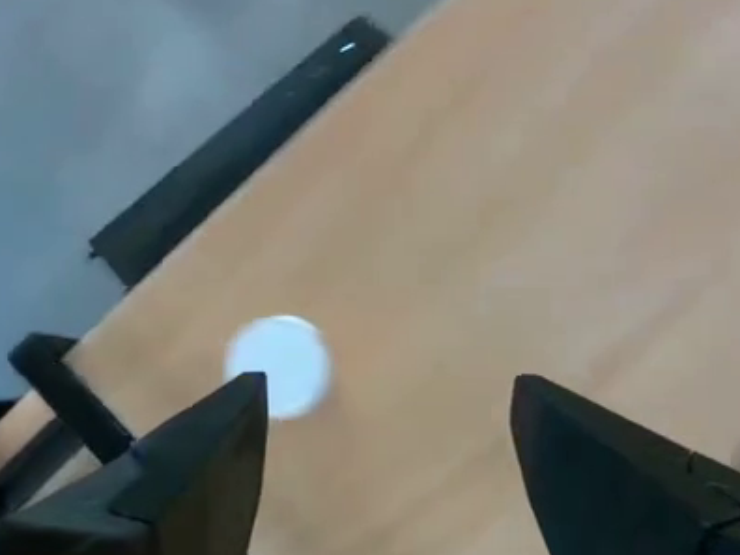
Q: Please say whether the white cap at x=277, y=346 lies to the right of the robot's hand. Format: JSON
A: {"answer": false}
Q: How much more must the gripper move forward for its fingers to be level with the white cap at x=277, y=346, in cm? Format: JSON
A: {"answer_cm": 10.1}
